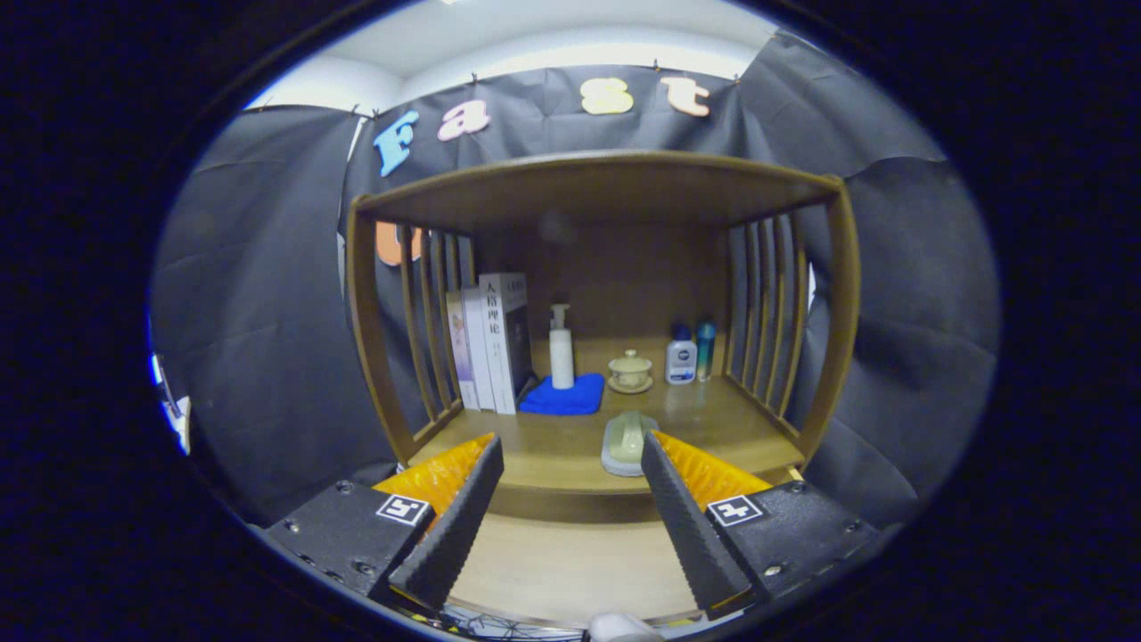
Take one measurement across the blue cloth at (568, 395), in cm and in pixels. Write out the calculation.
Real span ~ 13.3 cm
Edges: (526, 398), (602, 393)
Span in the image = sqrt((602 - 526)**2 + (398 - 393)**2) = 76 px
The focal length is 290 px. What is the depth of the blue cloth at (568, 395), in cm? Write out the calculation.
Depth = focal length * real span / span in the image = 290 * 13.3 / 76 = 50.8 cm
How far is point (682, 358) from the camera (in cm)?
52.8
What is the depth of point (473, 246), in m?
0.539
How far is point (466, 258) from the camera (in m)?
0.533
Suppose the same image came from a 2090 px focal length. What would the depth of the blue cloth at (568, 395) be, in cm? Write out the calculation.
Depth = focal length * real span / span in the image = 2090 * 13.3 / 76 = 365.8 cm
